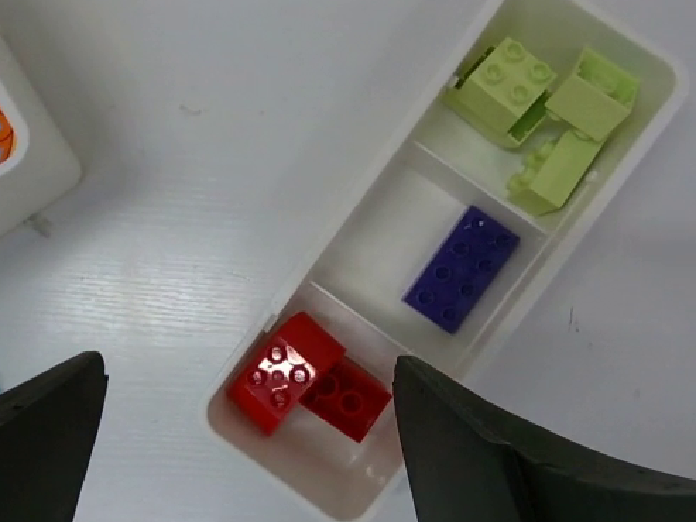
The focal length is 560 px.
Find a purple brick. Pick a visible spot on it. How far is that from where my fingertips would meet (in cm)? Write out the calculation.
Where the fingertips would meet: at (246, 367), depth ≈ 14.9 cm
Purple brick: at (479, 244), depth ≈ 29.8 cm
Forward = object depth - fingertip depth = 29.8 - 14.9 = 14.9 cm
Right of the fingertips ≈ 12.0 cm
Down from the fingertips ≈ -4.7 cm
Total distance = √(forward² + right² + down²) = √(14.9² + 12.0² + (-4.7)²) = 19.7 cm
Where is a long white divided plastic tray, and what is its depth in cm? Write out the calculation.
Location: (435, 167)
Edges: (273, 479), (609, 19)
Apparent size = √((609 - 273)² + (479 - 19)²) = 570 px
Actual size ≈ 26.4 cm
Distance = focal length · actual size / apparent size = 560 · 26.4 / 570 = 25.9 cm
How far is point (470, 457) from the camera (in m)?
0.092
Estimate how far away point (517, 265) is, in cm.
29.1
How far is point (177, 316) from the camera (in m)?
0.327
